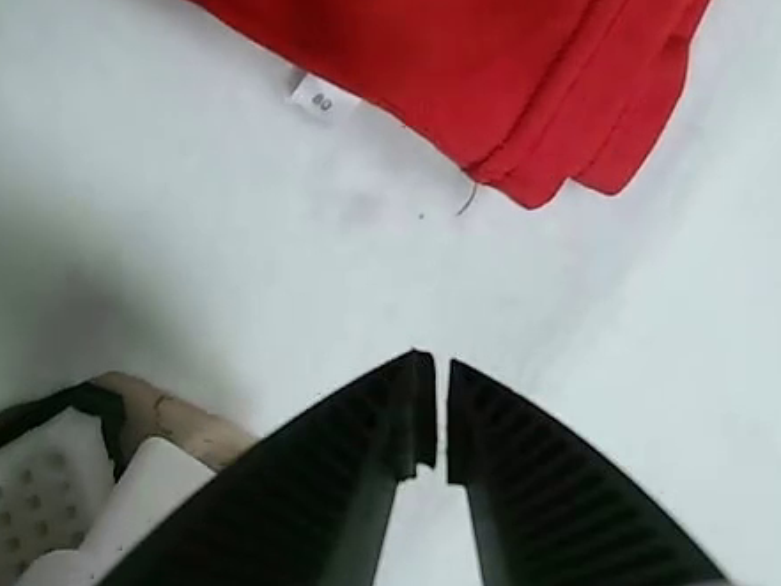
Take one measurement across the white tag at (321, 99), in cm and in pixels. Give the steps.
Physical size: about 1.4 cm
Endpoints: (297, 87), (349, 113)
Size in pixels = sqrt((349 - 297)^2 + (113 - 87)^2) = 58 px
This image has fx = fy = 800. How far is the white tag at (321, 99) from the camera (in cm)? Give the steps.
Depth = focal length * physical size / size in pixels = 800 * 1.4 / 58 = 19.3 cm
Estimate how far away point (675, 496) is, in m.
0.247
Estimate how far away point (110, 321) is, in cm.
21.8
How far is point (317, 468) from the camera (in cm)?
10.5
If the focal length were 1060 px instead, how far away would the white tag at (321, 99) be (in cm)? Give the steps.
Depth = focal length * physical size / size in pixels = 1060 * 1.4 / 58 = 25.6 cm
